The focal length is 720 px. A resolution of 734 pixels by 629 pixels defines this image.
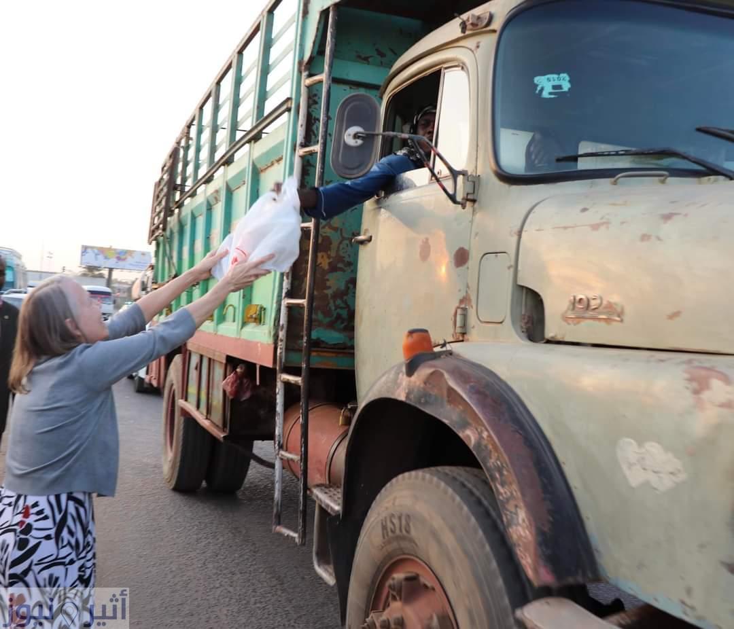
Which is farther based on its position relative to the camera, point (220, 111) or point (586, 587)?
point (220, 111)

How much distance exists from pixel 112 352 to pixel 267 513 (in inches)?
145

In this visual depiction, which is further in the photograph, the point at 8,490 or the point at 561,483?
the point at 8,490

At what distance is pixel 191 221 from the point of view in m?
6.62

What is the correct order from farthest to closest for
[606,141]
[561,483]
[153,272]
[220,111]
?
[153,272] → [220,111] → [606,141] → [561,483]

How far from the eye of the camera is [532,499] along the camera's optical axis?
1647 millimetres

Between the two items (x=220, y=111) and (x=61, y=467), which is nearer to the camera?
(x=61, y=467)

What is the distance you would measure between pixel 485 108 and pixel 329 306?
1.45 meters

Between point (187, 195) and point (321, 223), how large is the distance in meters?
3.52

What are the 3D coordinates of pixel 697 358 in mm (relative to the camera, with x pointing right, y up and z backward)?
(707, -95, -1531)

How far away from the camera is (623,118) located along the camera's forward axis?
7.61 ft

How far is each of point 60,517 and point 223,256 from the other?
3.88 feet

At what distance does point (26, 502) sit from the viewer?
92.3 inches

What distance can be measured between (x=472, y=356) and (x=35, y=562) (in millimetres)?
1539

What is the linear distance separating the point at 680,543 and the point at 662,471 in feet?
0.47

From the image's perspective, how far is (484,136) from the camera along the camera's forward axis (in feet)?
8.16

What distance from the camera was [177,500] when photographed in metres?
5.96

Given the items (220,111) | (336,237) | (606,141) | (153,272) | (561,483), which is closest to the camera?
(561,483)

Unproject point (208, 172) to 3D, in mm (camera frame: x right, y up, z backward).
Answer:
(-1265, 1129, -5711)

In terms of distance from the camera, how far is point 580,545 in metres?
1.61

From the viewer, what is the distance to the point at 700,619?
1360 mm

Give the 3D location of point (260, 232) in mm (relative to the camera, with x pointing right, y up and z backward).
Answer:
(-426, 328, -2871)

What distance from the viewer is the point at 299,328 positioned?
370 centimetres
